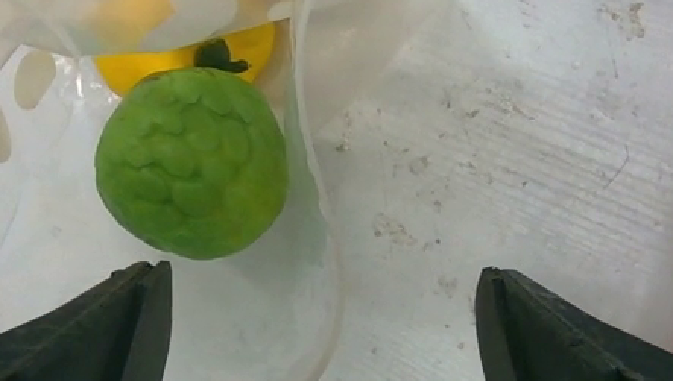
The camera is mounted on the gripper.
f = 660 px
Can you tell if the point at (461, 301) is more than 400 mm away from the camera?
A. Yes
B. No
B
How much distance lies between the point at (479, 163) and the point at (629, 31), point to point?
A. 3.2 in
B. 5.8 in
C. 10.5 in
A
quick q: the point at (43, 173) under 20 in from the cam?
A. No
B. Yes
B
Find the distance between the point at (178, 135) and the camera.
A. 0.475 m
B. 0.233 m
B
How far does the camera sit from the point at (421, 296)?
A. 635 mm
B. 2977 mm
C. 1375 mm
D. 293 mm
D
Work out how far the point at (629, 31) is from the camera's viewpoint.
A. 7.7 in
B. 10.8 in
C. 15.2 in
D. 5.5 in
B
